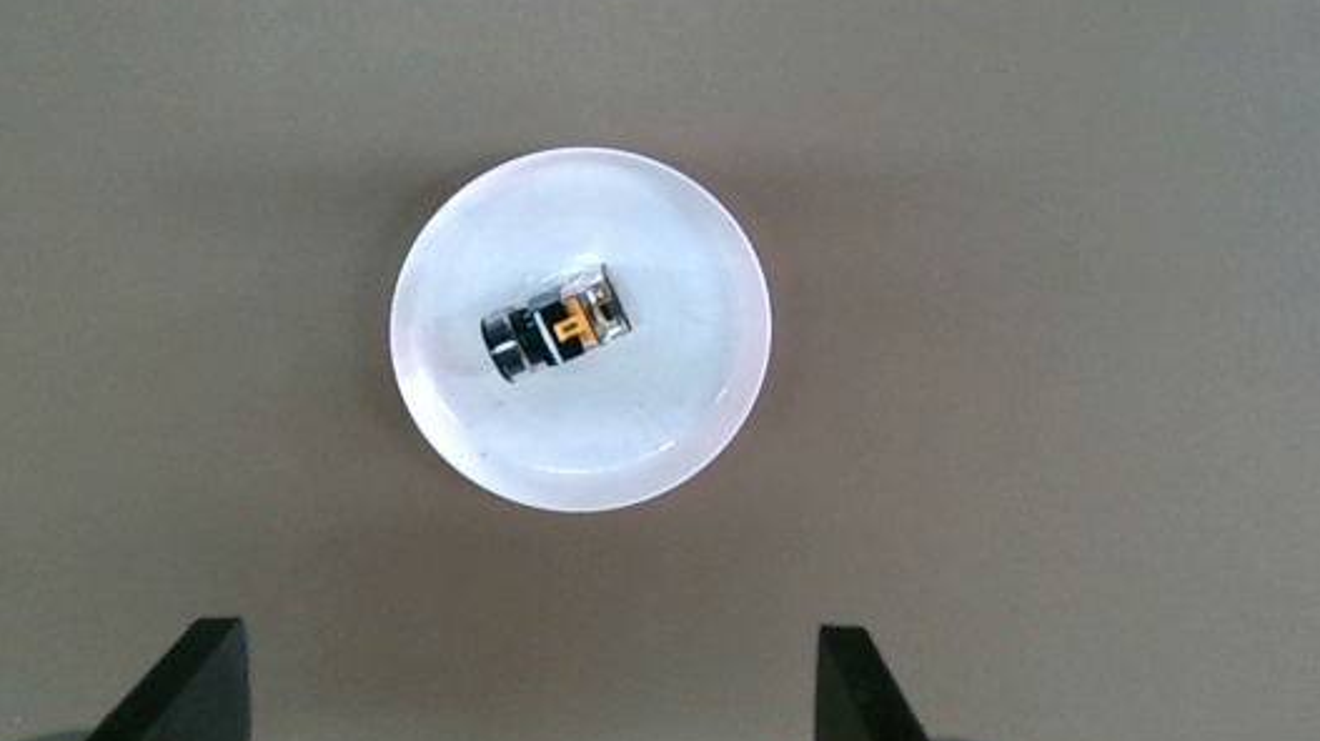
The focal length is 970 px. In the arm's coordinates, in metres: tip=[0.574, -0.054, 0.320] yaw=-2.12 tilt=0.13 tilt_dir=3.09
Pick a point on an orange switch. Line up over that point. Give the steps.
Orange switch: at (562, 329)
Going straight down, the gripper lands at: (534, 271)
Gap right in the image ≈ 0.013 m
Gap up in the image ≈ -0.021 m
Image right, in the arm's axes = (cos(yaw), sin(yaw)) = (cos(-2.12), sin(-2.12)) = (-0.522, -0.853)
Image up, in the arm's axes = (-sin(yaw), cos(yaw)) = (0.853, -0.522)
Move = gap right · image right + gap up · image up = 0.013 · (-0.522, -0.853) + (-0.021) · (0.853, -0.522) = (-0.025, 0.000) m
Goal = tip + move = (0.574, -0.054) + (-0.025, 0.000) = (0.549, -0.054) m
Distance to move = √((-0.025)² + 0.000²) = 0.025 m
Lined up before the move (within 0.02 m)? 0.025 ≥ 0.02, so no
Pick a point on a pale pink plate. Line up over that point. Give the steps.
Pale pink plate: at (649, 444)
Going straight down, the gripper lands at: (534, 271)
Gap right in the image ≈ 0.057 m
Gap up in the image ≈ -0.093 m
Image right, in the arm's axes = (cos(yaw), sin(yaw)) = (cos(-2.12), sin(-2.12)) = (-0.522, -0.853)
Image up, in the arm's axes = (-sin(yaw), cos(yaw)) = (0.853, -0.522)
Move = gap right · image right + gap up · image up = 0.057 · (-0.522, -0.853) + (-0.093) · (0.853, -0.522) = (-0.109, 0.000) m
Goal = tip + move = (0.574, -0.054) + (-0.109, 0.000) = (0.465, -0.054) m
Distance to move = √((-0.109)² + 0.000²) = 0.109 m
Lined up before the move (within 0.02 m)? 0.109 ≥ 0.02, so no
